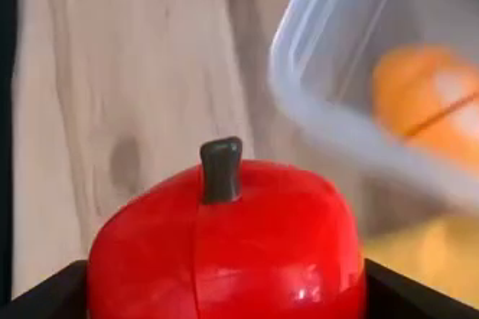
Question: is it lined up with the tupperware at pixel (462,84) within 4.3 cm or not
Answer: No

Question: my fingertips and the red toy apple at pixel (224,308): how far apart?
Answer: 2.9 cm

Question: Along the gripper's pointing direction, would the tupperware at pixel (462,84) lie beyond a 6 cm advance?
Answer: Yes

